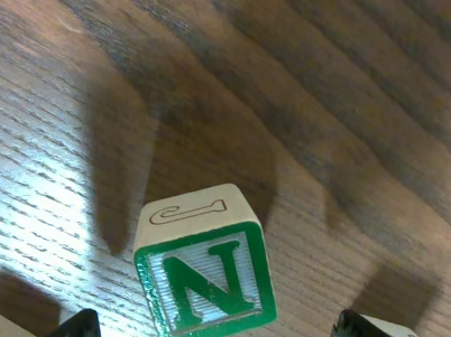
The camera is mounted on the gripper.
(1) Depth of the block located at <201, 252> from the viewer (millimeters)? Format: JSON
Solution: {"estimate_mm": 82}
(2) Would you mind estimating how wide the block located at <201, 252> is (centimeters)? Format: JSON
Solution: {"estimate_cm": 2.9}
